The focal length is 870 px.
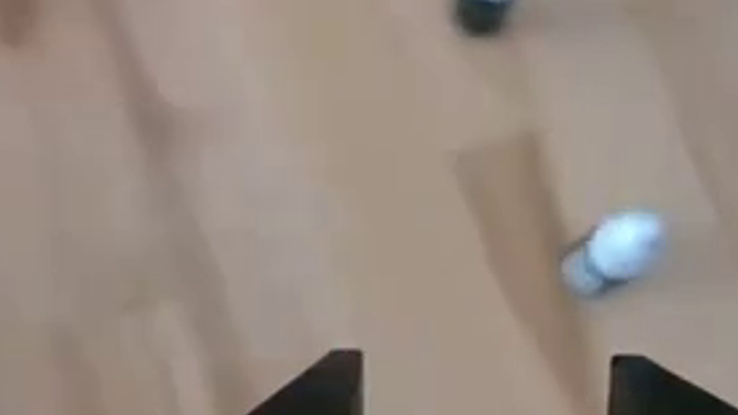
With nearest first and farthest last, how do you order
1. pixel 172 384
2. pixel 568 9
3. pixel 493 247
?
pixel 172 384, pixel 493 247, pixel 568 9

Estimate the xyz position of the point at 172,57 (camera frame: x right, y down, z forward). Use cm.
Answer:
(-6.2, -4.8, 28.3)

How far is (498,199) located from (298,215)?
0.065m

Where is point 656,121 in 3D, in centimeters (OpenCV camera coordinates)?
(9.9, -2.9, 29.5)

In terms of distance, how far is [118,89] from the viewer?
27.8cm

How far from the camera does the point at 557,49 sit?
299mm

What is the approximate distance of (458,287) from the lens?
27.0cm

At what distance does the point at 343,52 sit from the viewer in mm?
290

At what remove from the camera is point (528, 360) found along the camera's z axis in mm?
266

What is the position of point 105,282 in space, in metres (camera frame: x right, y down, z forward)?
(-0.077, 0.022, 0.260)

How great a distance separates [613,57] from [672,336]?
0.323 ft

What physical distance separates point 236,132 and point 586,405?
0.457 feet

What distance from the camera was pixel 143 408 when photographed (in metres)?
0.250

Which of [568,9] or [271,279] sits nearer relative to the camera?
[271,279]

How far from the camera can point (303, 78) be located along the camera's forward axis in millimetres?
286

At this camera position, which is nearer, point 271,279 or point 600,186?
point 271,279

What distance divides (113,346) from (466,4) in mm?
155

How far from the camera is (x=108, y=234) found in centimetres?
26.4

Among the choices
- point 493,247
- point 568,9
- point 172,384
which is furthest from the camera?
point 568,9

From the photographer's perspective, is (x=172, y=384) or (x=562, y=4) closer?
(x=172, y=384)

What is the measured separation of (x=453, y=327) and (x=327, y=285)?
0.134 feet

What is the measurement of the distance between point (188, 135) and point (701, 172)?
171mm

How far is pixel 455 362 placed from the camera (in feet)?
0.864
